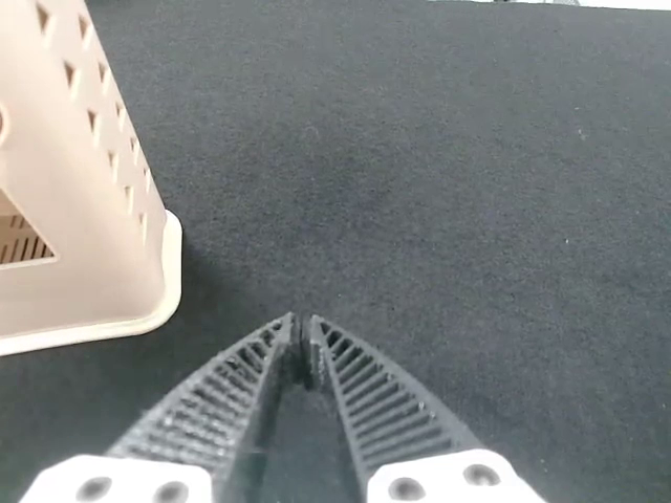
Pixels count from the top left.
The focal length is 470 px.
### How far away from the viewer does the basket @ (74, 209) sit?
Close to 140 mm.

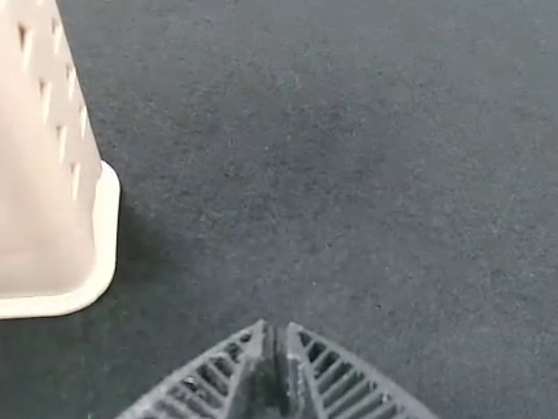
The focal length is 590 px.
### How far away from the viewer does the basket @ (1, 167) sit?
Close to 145 mm.

